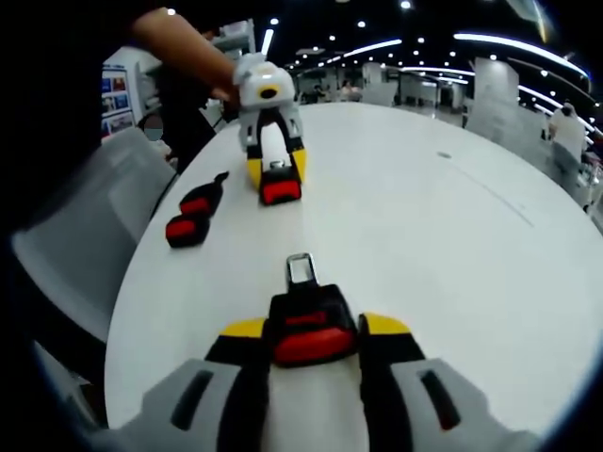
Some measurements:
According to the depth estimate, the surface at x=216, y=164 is 42.4 centimetres from the camera.
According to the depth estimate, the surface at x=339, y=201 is 24.1 centimetres from the camera.
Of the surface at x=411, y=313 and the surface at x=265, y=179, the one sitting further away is the surface at x=265, y=179.
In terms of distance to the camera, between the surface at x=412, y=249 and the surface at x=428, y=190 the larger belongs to the surface at x=428, y=190.
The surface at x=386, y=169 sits 30.6 centimetres from the camera.
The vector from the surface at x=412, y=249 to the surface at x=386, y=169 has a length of 18.3 centimetres.
